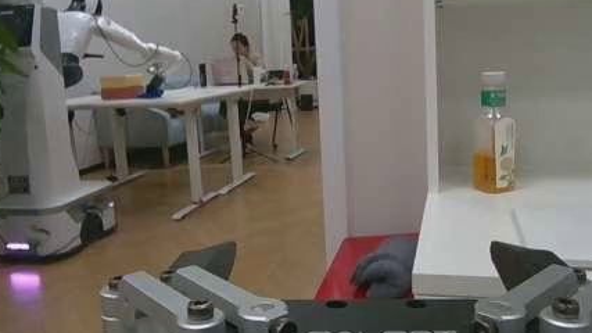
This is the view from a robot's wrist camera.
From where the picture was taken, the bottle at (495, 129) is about 89 centimetres away.
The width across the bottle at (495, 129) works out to 6 centimetres.
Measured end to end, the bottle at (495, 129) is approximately 20 centimetres.
